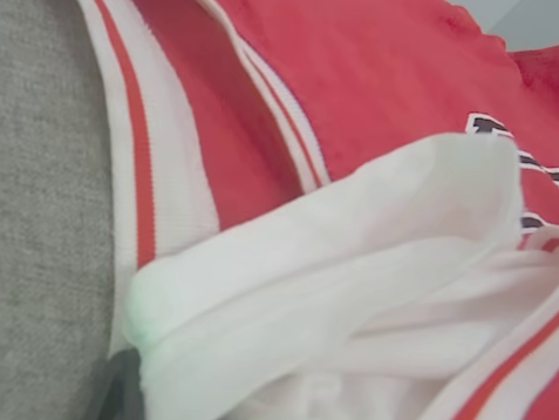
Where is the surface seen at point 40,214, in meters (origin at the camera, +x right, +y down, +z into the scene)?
(-0.038, 0.000, 0.086)

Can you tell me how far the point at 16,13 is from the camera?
0.110 meters

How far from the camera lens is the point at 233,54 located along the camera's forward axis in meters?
0.142

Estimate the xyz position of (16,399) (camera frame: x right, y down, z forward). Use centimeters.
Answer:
(-3.4, 2.5, 6.8)

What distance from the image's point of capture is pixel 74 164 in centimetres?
9.6

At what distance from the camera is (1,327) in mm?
72

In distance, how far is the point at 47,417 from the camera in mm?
69

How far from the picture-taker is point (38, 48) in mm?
108

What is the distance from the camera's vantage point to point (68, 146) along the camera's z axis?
98 millimetres

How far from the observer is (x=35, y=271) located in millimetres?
80

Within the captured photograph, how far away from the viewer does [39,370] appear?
72 millimetres

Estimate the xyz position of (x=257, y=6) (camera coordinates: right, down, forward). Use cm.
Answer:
(-0.7, -5.7, 17.0)
